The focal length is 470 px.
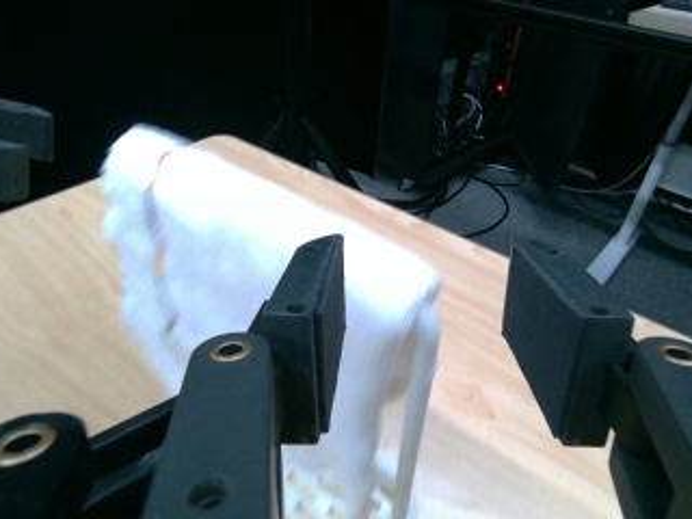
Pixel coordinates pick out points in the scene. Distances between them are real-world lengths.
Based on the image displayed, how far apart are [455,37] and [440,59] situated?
0.289 meters

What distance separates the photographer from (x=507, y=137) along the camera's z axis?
6.247 feet

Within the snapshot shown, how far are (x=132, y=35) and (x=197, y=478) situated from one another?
1.274 meters

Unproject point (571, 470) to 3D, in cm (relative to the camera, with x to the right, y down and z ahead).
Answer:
(14.4, 13.5, 28.6)

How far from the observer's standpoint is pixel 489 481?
0.928 ft

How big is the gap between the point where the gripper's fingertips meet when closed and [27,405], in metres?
0.335

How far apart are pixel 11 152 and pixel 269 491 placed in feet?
0.654

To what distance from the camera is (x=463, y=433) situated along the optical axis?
30.8 cm

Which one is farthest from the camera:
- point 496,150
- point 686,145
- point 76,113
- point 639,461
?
point 496,150

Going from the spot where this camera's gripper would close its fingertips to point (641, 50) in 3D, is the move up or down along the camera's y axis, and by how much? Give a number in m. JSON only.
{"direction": "up", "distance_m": 0.387}

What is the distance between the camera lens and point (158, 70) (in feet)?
3.912

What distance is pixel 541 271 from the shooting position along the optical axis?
0.279 feet

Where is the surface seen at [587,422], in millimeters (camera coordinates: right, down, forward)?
(41, 28, 76)

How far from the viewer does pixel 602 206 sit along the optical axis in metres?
1.754

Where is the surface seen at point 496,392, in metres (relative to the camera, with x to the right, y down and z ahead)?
(0.110, 0.097, 0.333)

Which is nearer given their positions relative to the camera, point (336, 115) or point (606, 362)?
point (606, 362)

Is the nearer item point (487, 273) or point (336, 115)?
point (487, 273)

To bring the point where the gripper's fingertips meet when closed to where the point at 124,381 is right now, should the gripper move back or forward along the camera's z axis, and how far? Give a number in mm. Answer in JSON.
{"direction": "forward", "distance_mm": 236}

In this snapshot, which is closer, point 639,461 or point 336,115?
point 639,461

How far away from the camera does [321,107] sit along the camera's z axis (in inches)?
62.52

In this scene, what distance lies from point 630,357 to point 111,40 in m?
1.253

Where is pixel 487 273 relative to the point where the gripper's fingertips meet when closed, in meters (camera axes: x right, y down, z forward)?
(0.116, 0.007, 0.326)

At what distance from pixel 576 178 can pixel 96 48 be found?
68.53 inches

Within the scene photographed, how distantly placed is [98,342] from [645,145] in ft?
6.195

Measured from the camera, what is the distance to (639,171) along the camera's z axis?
5.385 ft

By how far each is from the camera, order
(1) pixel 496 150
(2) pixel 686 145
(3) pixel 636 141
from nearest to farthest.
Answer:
(2) pixel 686 145
(3) pixel 636 141
(1) pixel 496 150

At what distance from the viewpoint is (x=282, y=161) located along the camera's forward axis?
0.611 meters
